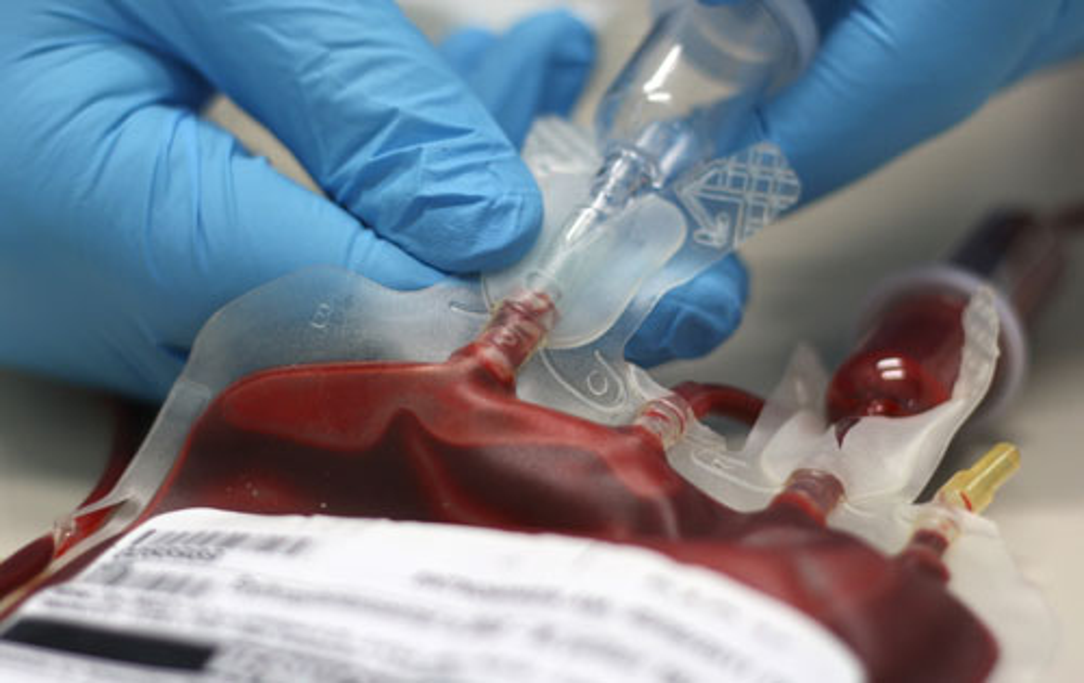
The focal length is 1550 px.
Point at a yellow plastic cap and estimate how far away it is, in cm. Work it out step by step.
Location: (981, 480)
Opposite edges: (948, 504), (1017, 449)
Span in pixels = sqrt((1017 - 948)^2 + (504 - 449)^2) = 88 px
Physical span ≈ 1.4 cm
Distance = focal length * physical span / span in pixels = 1550 * 1.4 / 88 = 24.7 cm
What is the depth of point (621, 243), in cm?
27.7
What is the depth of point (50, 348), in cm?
30.4
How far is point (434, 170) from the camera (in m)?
0.283
